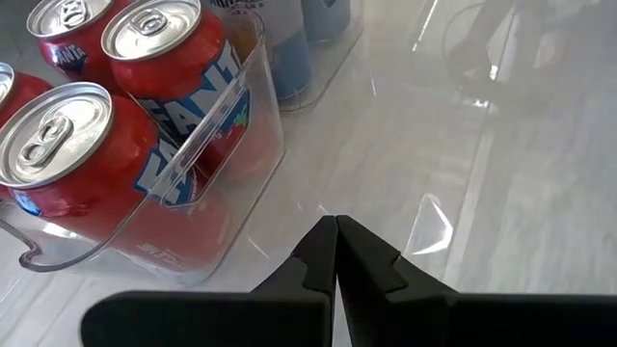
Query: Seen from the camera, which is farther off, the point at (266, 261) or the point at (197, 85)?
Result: the point at (266, 261)
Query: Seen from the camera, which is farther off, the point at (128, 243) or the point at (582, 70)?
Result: the point at (582, 70)
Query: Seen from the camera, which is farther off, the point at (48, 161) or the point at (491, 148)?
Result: the point at (491, 148)
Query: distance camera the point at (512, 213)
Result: 201 millimetres
